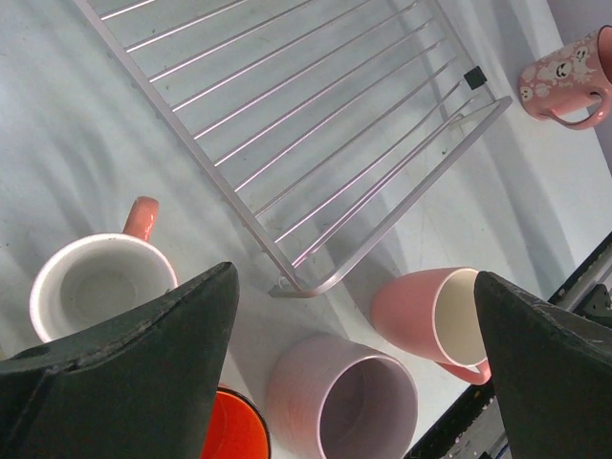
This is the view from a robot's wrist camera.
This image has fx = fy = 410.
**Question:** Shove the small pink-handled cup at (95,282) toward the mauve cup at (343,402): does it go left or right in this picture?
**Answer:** right

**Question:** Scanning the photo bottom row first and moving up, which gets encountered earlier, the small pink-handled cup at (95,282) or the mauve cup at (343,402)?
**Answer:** the mauve cup

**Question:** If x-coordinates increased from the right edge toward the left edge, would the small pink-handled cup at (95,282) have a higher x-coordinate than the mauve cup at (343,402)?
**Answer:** yes

